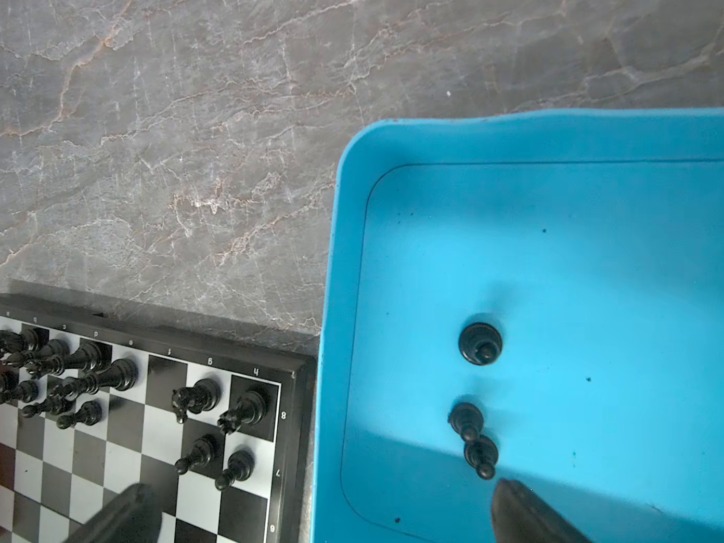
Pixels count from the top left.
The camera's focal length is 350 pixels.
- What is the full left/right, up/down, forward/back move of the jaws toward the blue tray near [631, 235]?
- The fingertips need to go 5.4 inches to the right, 1.7 inches up and 3.4 inches forward.
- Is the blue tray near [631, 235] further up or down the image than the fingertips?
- The blue tray near [631, 235] is further up in the image.
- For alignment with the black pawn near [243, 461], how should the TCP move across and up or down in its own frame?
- Aligning the claw with the black pawn near [243, 461] in gripper coordinates takes 1.8 inches to the left and 3.1 inches down.
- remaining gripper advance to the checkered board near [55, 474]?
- Around 4.7 inches forward.
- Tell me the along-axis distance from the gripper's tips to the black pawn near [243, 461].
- Roughly 3.1 inches ahead of the tips.
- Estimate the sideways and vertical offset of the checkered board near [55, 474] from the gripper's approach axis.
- The alignment correction needed for the checkered board near [55, 474] in the tool frame is 7.8 inches to the left and 5.4 inches down.
